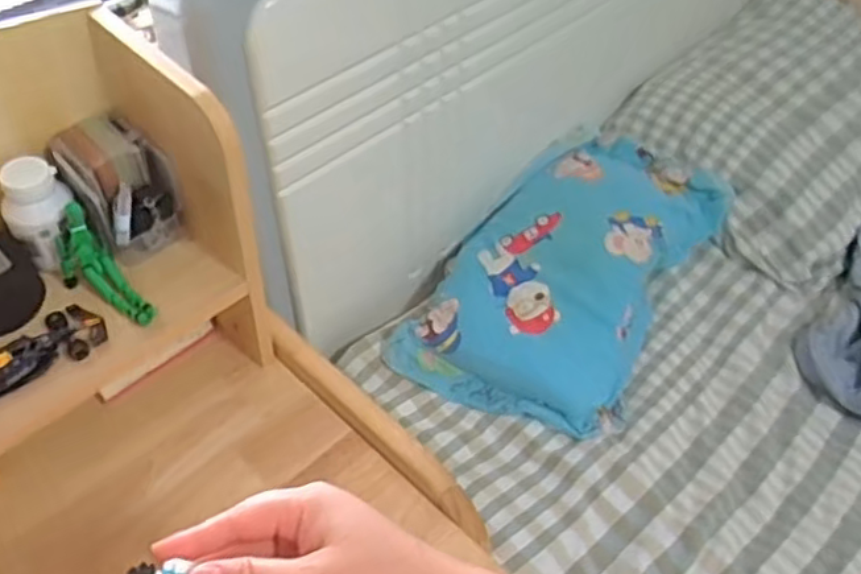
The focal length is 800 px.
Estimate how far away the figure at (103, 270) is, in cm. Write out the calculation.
Opposite edges: (63, 210), (148, 325)
Real size ≈ 11.7 cm
Size in the image = √((148 - 63)² + (325 - 210)²) = 143 px
Depth = focal length × real size / size in the image = 800 × 11.7 / 143 = 65.5 cm
